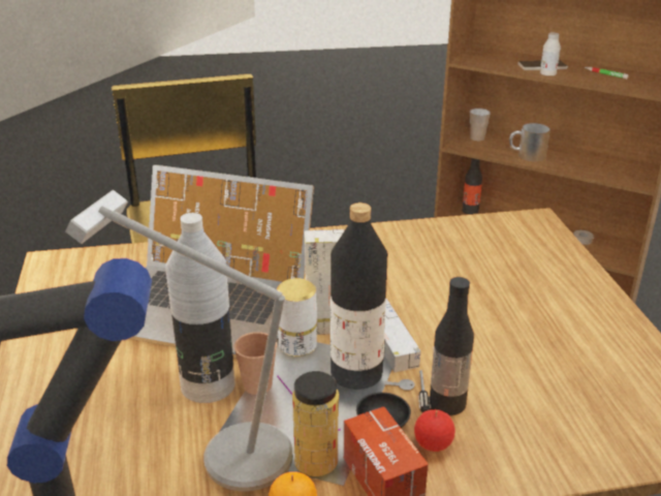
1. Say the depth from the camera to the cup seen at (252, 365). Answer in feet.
Approximately 4.0 feet.
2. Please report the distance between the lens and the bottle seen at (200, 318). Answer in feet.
Looks like 3.9 feet.
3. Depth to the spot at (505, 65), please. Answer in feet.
The camera is 8.0 feet from the spot at (505, 65).
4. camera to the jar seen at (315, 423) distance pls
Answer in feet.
It's about 3.5 feet away.
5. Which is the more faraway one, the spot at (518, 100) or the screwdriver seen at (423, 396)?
That would be the spot at (518, 100).
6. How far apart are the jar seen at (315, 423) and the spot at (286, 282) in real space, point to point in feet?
approx 1.1 feet
